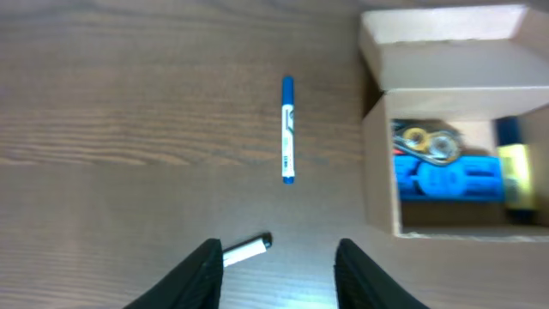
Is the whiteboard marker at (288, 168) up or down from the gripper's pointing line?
down

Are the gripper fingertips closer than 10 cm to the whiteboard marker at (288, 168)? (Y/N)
N

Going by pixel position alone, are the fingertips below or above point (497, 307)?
above

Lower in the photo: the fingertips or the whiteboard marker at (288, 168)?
the fingertips

